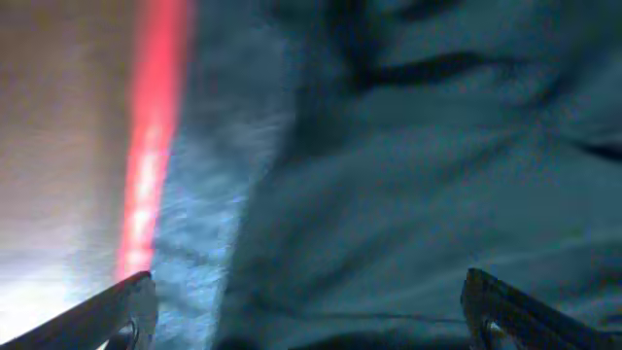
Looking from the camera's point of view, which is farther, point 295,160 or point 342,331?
point 342,331

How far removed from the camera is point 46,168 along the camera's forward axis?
0.13m

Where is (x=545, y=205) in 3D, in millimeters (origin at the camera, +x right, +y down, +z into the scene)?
(144, 19, 193)

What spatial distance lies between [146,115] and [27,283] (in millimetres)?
95

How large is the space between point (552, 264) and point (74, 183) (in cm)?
27.8

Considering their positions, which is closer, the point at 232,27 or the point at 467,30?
the point at 232,27

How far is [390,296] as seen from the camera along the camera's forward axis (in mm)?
187

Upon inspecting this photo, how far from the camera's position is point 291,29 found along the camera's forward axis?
5.52 inches

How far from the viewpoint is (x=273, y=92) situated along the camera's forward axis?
0.477 ft

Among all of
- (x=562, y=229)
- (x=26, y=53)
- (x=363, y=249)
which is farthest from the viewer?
(x=562, y=229)

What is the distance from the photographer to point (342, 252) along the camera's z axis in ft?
0.57

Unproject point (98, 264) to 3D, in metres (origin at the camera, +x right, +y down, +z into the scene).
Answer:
(-0.100, 0.042, 0.147)

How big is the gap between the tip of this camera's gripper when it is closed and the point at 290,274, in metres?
0.08

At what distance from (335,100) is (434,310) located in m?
0.14

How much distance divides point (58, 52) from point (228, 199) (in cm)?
9.0

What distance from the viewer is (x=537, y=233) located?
0.20 m

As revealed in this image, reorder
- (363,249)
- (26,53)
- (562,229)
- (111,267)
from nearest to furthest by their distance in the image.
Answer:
(26,53) → (111,267) → (363,249) → (562,229)

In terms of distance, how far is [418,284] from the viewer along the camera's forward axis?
18.9cm

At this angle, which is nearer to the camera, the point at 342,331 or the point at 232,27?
the point at 232,27

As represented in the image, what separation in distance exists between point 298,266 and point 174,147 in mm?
87

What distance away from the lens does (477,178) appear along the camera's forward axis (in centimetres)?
17.9

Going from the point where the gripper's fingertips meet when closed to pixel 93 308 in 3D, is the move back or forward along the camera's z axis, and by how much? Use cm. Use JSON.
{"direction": "back", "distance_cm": 2.5}

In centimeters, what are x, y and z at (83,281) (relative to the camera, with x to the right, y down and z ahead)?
(-10.8, 5.0, 14.7)

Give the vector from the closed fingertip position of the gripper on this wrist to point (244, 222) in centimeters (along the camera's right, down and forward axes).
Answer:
(-3.3, -1.1, 6.2)

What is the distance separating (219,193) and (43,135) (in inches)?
2.95

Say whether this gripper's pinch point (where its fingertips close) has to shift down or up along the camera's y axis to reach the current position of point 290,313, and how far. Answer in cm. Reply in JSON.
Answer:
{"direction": "down", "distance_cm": 4.3}

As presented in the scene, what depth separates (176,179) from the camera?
0.477 feet
